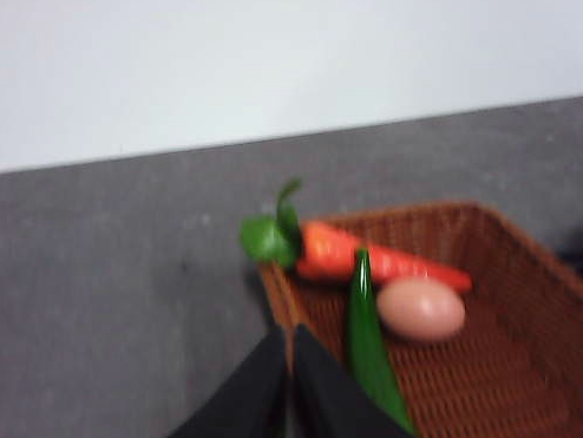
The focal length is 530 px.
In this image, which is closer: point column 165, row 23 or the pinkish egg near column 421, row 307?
pinkish egg near column 421, row 307
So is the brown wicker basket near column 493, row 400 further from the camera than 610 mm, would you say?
Nope
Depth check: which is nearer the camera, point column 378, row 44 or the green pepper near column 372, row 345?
green pepper near column 372, row 345
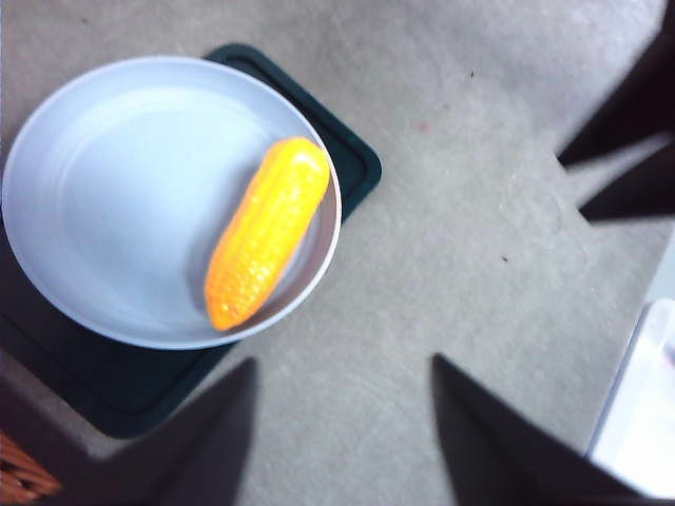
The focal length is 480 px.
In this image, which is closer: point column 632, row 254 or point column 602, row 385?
point column 602, row 385
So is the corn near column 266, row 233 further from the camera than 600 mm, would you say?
Nope
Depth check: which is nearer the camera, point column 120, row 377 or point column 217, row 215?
point column 120, row 377
